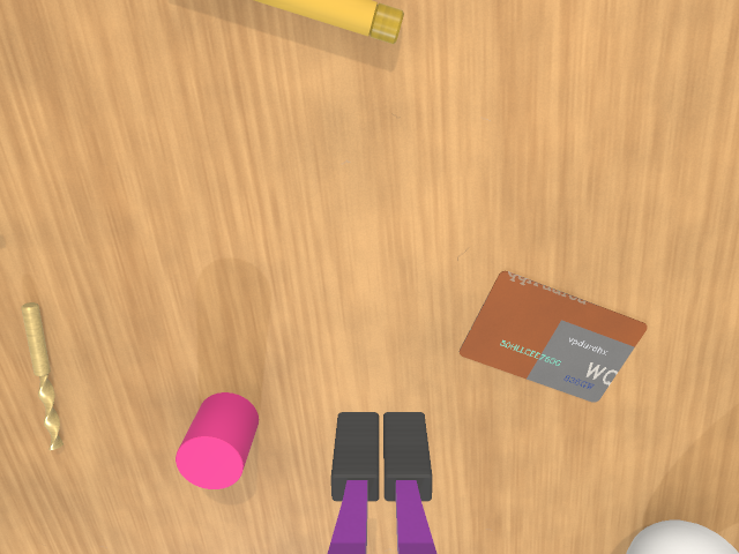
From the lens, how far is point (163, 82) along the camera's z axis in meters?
0.244

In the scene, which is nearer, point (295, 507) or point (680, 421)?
point (680, 421)

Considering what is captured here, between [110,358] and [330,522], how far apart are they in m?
0.170

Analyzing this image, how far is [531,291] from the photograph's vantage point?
27.9cm

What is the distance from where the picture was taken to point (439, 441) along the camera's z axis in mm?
320

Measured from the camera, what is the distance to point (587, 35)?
232 millimetres

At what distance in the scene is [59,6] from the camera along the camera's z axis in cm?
23.3

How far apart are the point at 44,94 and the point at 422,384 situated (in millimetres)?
236

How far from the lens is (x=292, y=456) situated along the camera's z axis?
12.87 inches

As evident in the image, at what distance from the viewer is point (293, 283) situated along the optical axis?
28.2cm

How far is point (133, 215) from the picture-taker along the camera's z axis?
0.884 ft

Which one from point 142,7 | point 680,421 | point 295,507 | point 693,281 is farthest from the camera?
point 295,507

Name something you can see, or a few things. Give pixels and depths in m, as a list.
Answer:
- cylinder [218, 441]: 0.275 m
- card [551, 337]: 0.289 m

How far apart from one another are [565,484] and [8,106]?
36.1cm

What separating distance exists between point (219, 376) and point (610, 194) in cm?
22.6

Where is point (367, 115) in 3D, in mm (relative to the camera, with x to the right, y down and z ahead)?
(-1, -74, 248)

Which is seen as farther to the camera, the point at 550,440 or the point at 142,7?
the point at 550,440

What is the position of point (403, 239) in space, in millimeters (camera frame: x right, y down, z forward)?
(17, -19, 271)
